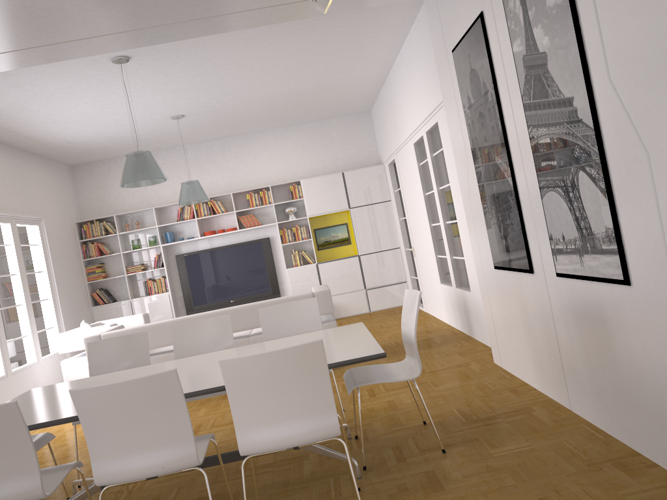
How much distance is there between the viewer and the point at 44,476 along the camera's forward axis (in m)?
2.85

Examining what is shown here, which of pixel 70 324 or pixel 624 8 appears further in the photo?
pixel 70 324

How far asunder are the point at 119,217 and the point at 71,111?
327 cm

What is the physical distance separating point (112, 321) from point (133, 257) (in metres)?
2.04

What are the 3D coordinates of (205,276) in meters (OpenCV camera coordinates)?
(-2.23, 0.67, 10.05)

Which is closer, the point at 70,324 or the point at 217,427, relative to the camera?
the point at 217,427

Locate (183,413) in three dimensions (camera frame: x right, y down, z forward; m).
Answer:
(-0.68, 0.79, 2.61)

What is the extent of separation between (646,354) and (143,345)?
348 centimetres

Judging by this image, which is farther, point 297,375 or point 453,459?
point 453,459

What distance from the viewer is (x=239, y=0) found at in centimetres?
451

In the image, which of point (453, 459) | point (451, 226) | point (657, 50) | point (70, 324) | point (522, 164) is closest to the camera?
point (657, 50)

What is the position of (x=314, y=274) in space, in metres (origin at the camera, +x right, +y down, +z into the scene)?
(-0.32, 0.63, 9.92)

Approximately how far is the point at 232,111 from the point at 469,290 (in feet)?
14.5

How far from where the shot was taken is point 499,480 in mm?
2915

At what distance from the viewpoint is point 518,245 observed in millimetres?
3968

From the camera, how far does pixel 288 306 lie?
4638 millimetres

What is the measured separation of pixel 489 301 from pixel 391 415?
1.38m

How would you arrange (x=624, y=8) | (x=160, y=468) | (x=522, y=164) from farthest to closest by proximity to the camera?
(x=522, y=164), (x=160, y=468), (x=624, y=8)

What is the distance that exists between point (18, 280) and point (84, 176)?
3.03 m

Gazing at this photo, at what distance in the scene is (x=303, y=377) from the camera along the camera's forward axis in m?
2.61

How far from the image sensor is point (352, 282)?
9948mm

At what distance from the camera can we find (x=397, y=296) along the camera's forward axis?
32.8ft

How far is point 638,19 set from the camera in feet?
7.46
